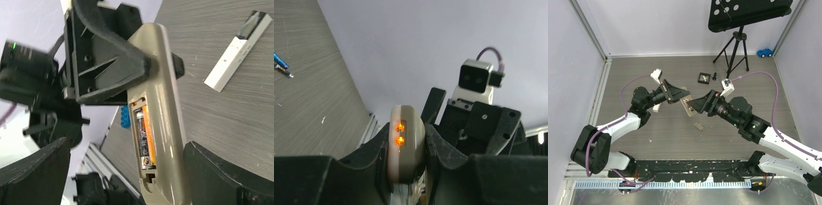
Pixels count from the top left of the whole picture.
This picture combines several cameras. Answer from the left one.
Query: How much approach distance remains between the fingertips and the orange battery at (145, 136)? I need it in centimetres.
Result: Roughly 1.5 centimetres ahead of the tips.
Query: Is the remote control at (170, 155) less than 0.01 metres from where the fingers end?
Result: no
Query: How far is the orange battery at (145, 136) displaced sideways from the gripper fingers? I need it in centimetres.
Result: Roughly 1.3 centimetres to the right.
